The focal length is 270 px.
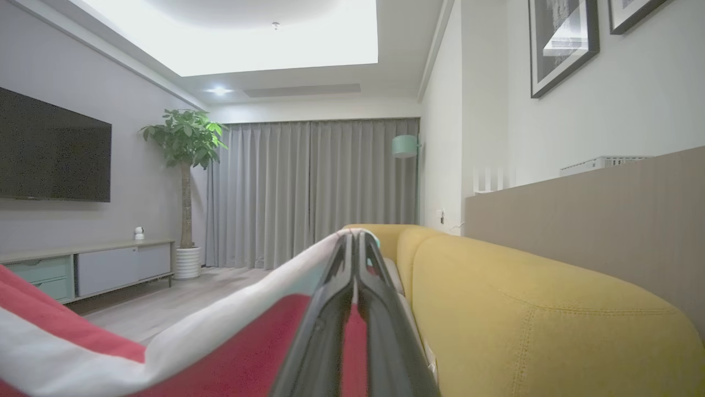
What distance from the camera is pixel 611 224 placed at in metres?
0.569

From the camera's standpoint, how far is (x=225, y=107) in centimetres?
401.8

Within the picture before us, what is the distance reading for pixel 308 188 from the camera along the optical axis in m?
3.865

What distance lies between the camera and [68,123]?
205.4 cm

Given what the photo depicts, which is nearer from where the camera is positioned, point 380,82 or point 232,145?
point 380,82

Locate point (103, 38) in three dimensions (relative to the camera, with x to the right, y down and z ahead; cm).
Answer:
(-232.5, -169.7, 238.6)

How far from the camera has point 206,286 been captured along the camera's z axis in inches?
115.34

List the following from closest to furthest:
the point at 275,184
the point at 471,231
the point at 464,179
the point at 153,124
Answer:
the point at 471,231, the point at 464,179, the point at 153,124, the point at 275,184

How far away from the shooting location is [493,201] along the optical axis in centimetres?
121.5

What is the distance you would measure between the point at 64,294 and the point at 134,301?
0.558m

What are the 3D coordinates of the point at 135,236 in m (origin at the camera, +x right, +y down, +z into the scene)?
(-2.308, 0.166, 2.820)

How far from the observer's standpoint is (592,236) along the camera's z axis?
2.038 ft

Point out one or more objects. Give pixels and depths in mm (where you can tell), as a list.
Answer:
- beige panel (594,220): 617 mm
- garment (232,352)

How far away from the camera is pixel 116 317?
1981 mm

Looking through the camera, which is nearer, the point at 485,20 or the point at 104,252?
the point at 485,20

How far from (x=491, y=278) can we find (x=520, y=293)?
10.3 cm

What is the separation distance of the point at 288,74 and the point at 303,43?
24.87 inches

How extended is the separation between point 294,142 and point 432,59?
2.069m
